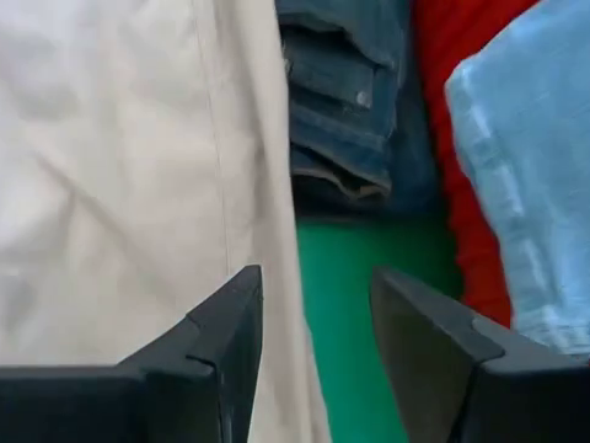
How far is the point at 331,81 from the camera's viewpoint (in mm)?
300

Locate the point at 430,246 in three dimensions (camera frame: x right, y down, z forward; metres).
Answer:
(0.110, 0.020, 0.330)

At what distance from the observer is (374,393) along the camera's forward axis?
27.8 centimetres

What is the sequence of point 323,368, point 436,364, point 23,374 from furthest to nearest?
point 323,368, point 436,364, point 23,374

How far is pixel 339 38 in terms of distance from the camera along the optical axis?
1.048 feet

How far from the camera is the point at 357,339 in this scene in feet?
0.943

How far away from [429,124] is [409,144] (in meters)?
0.063

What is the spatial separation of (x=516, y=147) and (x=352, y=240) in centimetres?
12.9

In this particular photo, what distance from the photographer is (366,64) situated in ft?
1.035

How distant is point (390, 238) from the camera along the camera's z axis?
0.322 m

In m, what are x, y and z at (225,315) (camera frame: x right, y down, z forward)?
(-0.013, 0.017, 0.073)

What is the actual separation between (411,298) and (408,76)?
33.8cm

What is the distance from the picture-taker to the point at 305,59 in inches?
11.90

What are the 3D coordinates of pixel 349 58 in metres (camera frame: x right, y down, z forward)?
(0.042, -0.127, 0.314)

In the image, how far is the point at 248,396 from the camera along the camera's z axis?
0.272 ft

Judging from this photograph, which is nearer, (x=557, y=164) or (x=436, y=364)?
(x=436, y=364)

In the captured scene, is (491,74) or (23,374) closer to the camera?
(23,374)

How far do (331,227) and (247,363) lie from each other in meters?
0.227

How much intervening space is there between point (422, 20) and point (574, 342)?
330 mm

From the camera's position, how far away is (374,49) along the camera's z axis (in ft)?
1.034

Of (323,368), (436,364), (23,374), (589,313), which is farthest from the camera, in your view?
(323,368)

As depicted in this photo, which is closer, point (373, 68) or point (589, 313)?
point (589, 313)

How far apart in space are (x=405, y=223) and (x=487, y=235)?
6.0 cm
